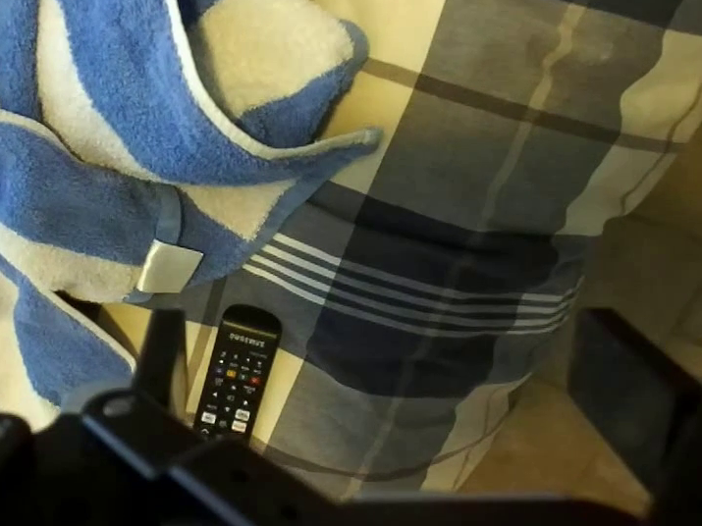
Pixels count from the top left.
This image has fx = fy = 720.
depth at the surface at column 393, row 204 - 0.469m
spatial distance the surface at column 350, row 490 to the surface at column 374, row 235 - 0.215m
distance the surface at column 697, row 121 to the surface at column 272, row 119 - 0.301m
range to the surface at column 272, row 119 - 0.417m
camera range to the surface at column 350, row 490 - 0.567m
the surface at column 54, row 285 range from camera - 0.424m
larger camera distance the surface at column 25, row 261 or the surface at column 374, row 235 - The surface at column 374, row 235
